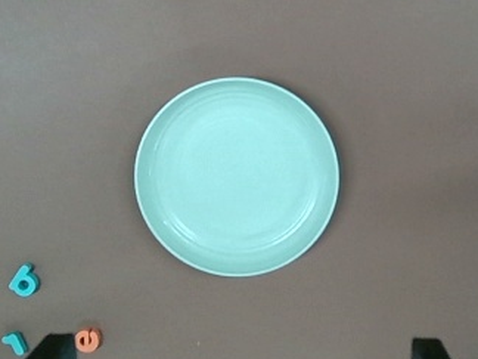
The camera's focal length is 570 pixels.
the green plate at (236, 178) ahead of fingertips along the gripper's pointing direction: 41.1 centimetres
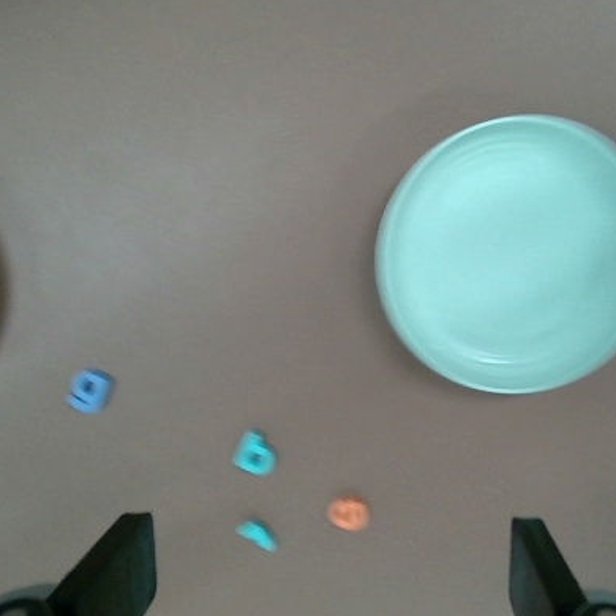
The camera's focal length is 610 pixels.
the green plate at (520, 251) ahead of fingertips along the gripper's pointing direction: 29.5 centimetres
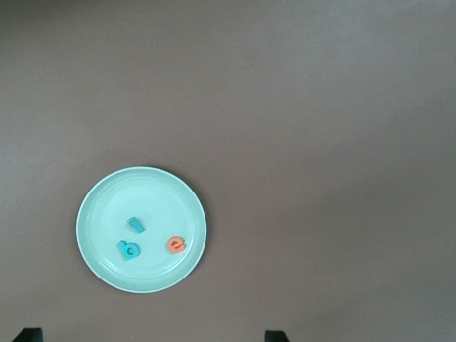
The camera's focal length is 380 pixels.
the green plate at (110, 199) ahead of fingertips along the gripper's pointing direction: 43.0 centimetres
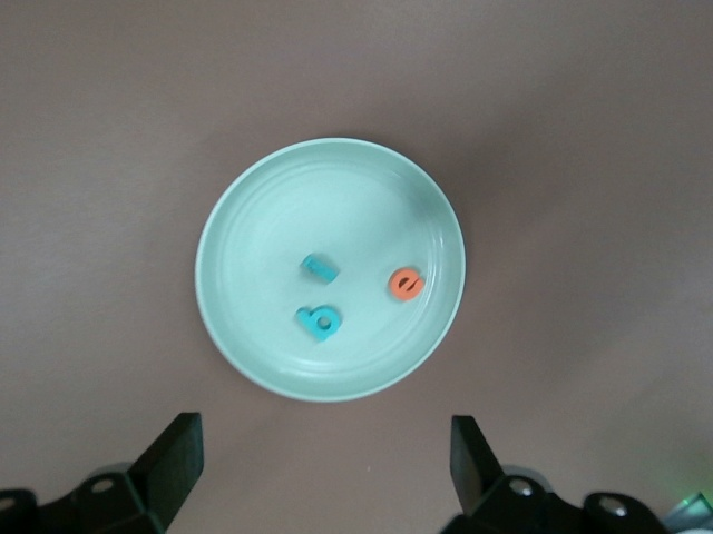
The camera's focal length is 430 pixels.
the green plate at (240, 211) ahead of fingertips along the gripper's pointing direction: 15.3 centimetres
